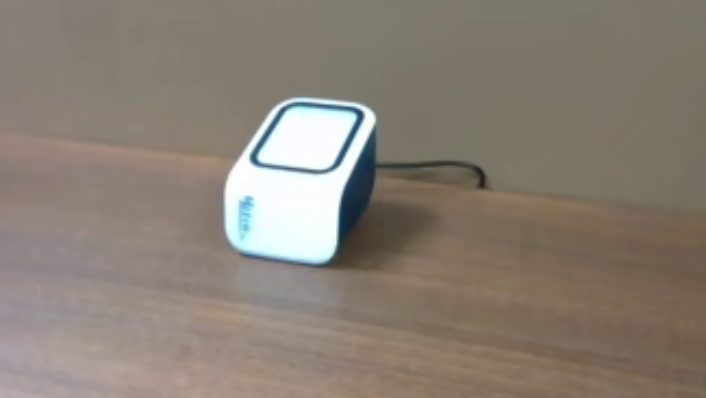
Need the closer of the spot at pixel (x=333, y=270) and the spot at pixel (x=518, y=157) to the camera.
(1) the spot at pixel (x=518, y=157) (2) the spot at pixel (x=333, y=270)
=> 2
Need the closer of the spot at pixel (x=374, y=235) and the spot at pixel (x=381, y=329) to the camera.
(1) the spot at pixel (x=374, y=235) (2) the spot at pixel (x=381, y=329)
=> 2
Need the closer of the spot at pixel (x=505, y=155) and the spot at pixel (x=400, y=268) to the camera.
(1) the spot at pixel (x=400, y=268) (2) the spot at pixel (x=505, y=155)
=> 1
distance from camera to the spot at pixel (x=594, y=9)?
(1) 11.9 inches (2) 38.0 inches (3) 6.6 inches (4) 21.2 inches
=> 4
